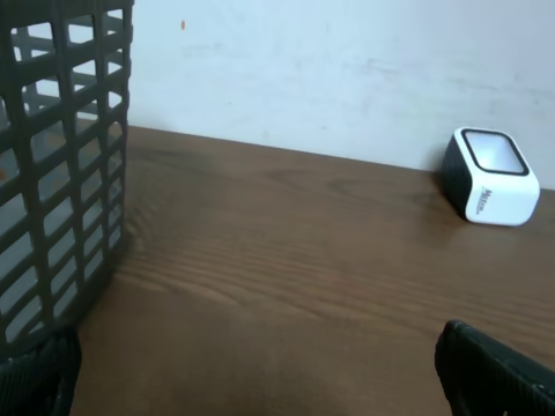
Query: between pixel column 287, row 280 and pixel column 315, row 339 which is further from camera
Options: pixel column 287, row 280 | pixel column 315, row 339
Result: pixel column 287, row 280
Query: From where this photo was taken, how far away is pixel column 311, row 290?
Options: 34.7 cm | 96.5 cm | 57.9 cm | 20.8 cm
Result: 34.7 cm
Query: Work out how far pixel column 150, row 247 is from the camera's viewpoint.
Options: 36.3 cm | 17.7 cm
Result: 36.3 cm
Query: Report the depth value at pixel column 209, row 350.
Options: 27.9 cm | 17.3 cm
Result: 27.9 cm
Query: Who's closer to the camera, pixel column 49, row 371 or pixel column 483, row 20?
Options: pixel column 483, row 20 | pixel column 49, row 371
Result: pixel column 49, row 371
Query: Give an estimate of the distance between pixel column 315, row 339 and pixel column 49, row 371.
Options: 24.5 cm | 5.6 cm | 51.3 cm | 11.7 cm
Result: 24.5 cm
